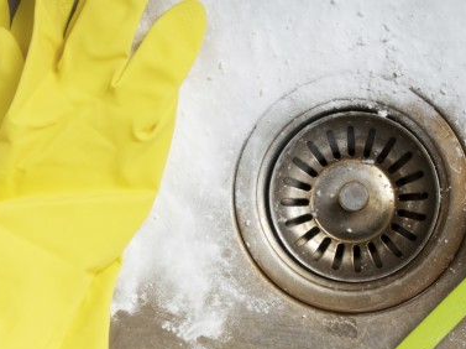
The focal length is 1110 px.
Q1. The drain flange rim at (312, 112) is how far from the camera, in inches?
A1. 20.8

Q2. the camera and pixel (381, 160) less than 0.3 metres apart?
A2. no

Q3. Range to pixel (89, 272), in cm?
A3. 50.2

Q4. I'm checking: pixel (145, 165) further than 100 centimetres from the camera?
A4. no

